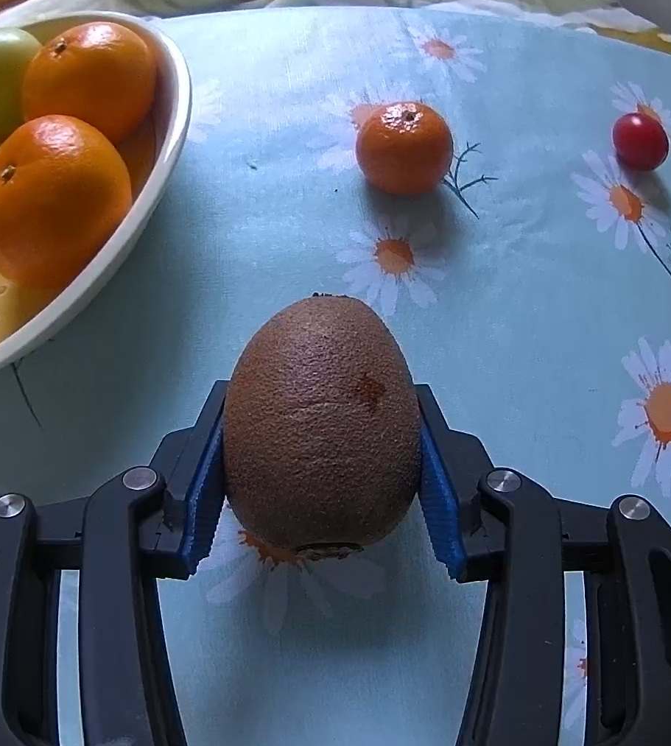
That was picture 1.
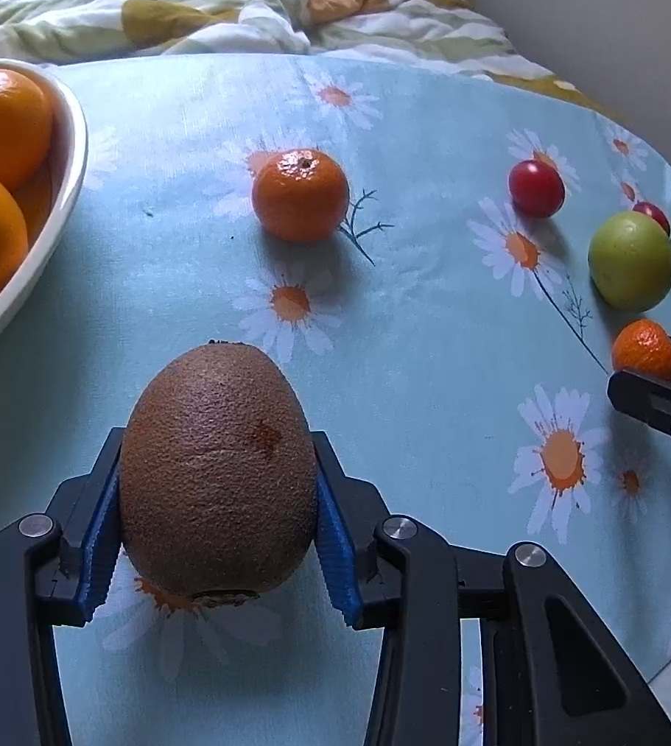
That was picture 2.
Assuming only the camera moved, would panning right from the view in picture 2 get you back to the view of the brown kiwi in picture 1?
no
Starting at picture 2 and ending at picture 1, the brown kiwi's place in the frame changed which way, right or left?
right
